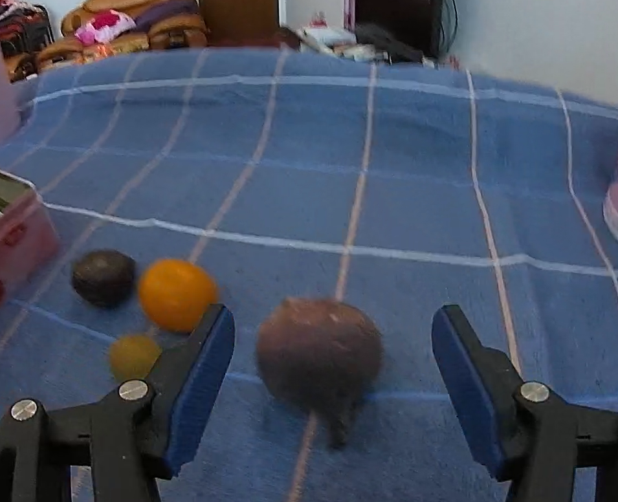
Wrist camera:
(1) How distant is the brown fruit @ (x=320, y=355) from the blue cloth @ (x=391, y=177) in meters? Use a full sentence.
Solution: A string stretched from the blue cloth @ (x=391, y=177) to the brown fruit @ (x=320, y=355) would measure 0.191 meters.
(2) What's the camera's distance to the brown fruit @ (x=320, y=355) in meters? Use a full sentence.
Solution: The range from the camera to the brown fruit @ (x=320, y=355) is 0.137 meters.
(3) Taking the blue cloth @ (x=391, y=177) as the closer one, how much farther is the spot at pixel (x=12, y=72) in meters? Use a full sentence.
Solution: The depth of the spot at pixel (x=12, y=72) minus the depth of the blue cloth @ (x=391, y=177) comes out to 2.017 meters.
